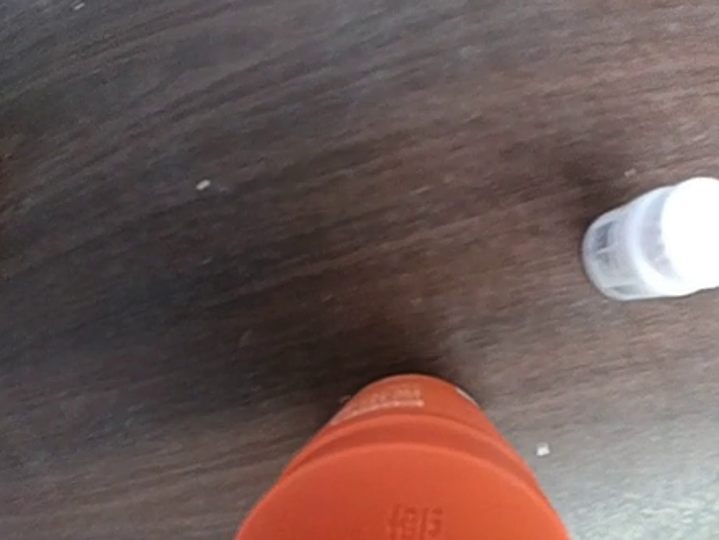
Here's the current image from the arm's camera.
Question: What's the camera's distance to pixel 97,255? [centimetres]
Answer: Around 19.2 centimetres

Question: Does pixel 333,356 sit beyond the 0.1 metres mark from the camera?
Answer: Yes

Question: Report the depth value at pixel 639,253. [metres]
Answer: Around 0.139 metres

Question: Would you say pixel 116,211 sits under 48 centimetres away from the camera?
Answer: Yes

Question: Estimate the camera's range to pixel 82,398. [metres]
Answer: Around 0.187 metres

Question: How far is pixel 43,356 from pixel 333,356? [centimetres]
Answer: Around 11.5 centimetres

